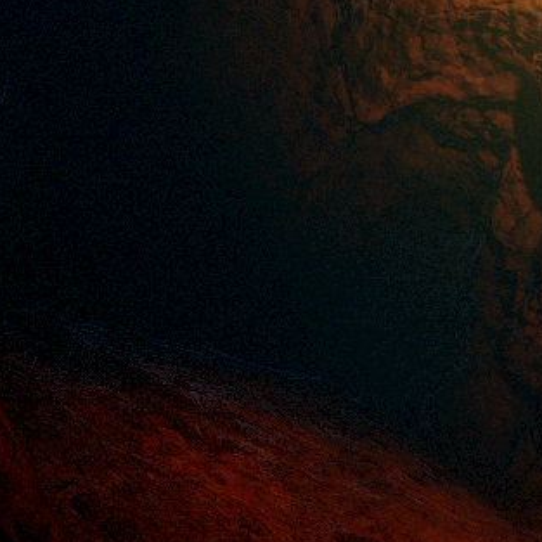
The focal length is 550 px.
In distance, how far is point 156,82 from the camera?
691 centimetres

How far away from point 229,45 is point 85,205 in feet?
8.18

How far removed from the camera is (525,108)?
6.59m

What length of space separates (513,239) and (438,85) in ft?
6.11

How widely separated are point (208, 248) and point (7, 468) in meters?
6.09

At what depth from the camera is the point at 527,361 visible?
20.6 ft

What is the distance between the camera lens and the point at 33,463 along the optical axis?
194 centimetres

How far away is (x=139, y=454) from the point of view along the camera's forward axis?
102 inches

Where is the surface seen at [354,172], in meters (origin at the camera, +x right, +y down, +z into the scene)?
(0.97, -1.19, 7.71)

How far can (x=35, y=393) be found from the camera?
8.70ft

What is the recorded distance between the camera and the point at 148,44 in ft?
22.2

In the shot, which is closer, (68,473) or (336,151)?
(68,473)

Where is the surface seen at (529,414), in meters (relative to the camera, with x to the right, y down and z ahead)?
(2.54, 1.51, 6.07)

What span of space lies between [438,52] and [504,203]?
6.04 ft

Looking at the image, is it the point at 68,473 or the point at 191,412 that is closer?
the point at 68,473

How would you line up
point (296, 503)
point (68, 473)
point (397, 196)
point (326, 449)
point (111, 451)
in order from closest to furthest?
point (68, 473), point (111, 451), point (296, 503), point (326, 449), point (397, 196)

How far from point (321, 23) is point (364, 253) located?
2824 millimetres

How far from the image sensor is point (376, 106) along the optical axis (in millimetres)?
6800

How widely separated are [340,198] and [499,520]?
445 centimetres

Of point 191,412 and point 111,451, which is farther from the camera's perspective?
point 191,412

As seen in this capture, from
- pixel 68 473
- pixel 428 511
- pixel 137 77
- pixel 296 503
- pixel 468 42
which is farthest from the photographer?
pixel 137 77

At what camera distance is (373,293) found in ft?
27.0

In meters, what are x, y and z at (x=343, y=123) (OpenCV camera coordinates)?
(0.74, -1.62, 6.97)
